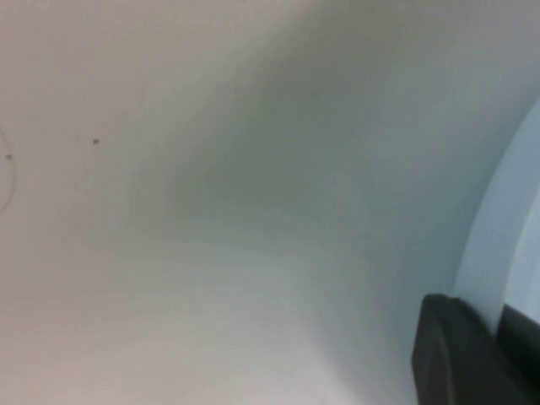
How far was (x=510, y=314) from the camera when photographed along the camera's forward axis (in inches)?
4.07

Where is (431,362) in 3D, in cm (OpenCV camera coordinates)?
(3.2, 3.1, 10.5)

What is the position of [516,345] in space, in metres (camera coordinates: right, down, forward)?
(0.045, 0.026, 0.096)

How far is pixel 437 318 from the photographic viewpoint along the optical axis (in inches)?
4.06

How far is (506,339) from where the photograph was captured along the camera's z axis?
0.323 ft

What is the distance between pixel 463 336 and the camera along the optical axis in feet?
0.307

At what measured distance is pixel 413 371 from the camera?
0.120 meters

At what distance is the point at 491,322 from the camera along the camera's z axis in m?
0.103

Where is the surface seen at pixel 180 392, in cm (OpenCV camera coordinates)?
(-2.5, 5.0, 14.0)

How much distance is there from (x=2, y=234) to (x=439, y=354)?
0.102m

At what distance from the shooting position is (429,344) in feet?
0.349

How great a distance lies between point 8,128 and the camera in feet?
0.401

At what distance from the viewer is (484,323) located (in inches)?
4.04
